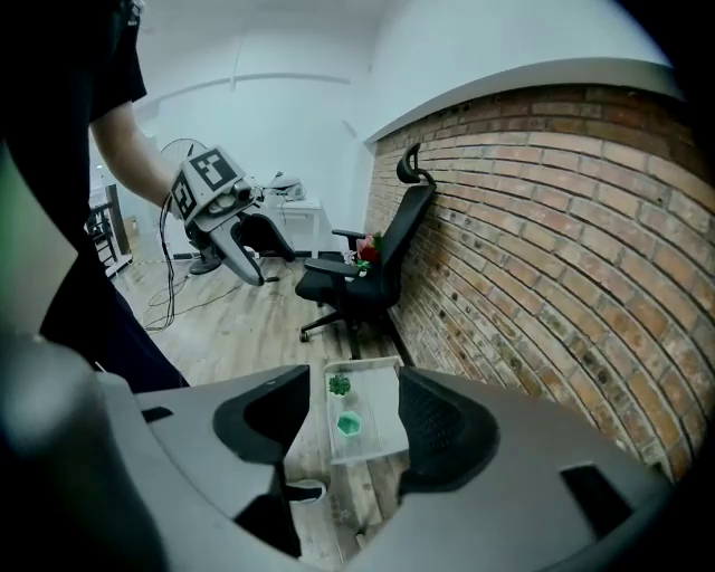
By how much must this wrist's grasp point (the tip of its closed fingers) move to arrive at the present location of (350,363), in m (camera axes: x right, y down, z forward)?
(-0.011, 0.240, 0.493)

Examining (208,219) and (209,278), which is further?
(209,278)

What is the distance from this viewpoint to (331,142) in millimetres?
1497

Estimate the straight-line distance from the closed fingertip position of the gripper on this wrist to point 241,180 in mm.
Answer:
268

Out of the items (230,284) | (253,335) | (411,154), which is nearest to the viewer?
(411,154)

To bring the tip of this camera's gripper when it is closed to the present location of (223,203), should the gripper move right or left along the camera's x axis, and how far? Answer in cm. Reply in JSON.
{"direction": "left", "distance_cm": 17.0}

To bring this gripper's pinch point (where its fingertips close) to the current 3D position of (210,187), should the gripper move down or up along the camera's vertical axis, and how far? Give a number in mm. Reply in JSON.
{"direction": "up", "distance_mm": 177}

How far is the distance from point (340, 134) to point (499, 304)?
6.731 ft

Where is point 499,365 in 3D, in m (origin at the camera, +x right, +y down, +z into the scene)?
(0.496, 0.277, 0.446)

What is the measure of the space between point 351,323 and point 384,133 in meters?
1.551

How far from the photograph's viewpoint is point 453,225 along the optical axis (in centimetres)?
67.7

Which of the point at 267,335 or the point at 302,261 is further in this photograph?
the point at 302,261

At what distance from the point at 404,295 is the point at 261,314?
1.110 metres

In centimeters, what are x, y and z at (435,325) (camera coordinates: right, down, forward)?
(40.4, 20.5, 80.1)

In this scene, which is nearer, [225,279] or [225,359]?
[225,359]

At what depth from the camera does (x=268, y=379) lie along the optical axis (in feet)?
0.221

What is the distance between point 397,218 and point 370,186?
3.551ft

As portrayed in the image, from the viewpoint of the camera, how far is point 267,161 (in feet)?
4.862

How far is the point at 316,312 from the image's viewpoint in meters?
1.386

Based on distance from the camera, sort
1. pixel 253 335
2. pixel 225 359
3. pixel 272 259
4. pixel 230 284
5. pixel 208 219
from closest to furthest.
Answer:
pixel 208 219, pixel 225 359, pixel 253 335, pixel 230 284, pixel 272 259

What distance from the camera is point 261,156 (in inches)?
56.88

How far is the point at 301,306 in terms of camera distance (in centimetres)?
142.0

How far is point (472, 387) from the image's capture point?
0.055 meters

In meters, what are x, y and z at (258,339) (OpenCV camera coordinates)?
(-0.676, 0.379, 1.072)

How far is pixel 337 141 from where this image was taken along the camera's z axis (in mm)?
1500

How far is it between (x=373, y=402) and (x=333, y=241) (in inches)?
74.35

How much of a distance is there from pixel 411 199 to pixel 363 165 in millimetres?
1217
